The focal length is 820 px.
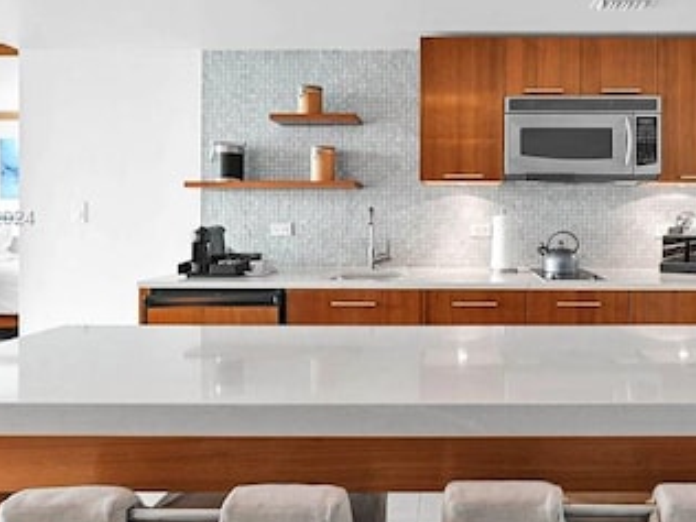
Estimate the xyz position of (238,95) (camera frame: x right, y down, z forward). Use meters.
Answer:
(-0.66, -1.02, 5.14)

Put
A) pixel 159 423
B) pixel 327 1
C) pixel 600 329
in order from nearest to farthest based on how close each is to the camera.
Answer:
pixel 159 423 < pixel 600 329 < pixel 327 1

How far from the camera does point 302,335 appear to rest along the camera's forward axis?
2.09 m

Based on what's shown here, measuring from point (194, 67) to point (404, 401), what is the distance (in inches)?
166

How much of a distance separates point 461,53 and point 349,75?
0.82 meters

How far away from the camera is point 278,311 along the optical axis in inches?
172

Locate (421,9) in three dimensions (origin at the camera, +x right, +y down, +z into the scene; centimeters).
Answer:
(37, -125, 402)

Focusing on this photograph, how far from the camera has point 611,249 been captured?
4.81 metres

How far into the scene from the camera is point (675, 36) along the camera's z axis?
4.36m

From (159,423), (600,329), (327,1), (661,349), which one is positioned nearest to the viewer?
(159,423)

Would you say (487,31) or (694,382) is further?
(487,31)

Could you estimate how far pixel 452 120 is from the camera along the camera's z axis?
4.53 metres

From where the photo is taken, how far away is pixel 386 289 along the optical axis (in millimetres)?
4319

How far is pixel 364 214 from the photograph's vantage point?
16.6 feet

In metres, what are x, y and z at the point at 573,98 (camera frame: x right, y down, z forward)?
(1.25, -0.90, 4.40)

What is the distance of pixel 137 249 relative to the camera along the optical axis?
5.33m

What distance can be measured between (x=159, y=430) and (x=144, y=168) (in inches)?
162

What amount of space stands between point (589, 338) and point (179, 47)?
150 inches

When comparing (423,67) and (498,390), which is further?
(423,67)

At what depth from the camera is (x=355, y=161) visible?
5.05m

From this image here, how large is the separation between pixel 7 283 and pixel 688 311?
21.9 feet

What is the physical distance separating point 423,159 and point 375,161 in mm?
528

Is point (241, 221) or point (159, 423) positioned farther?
point (241, 221)
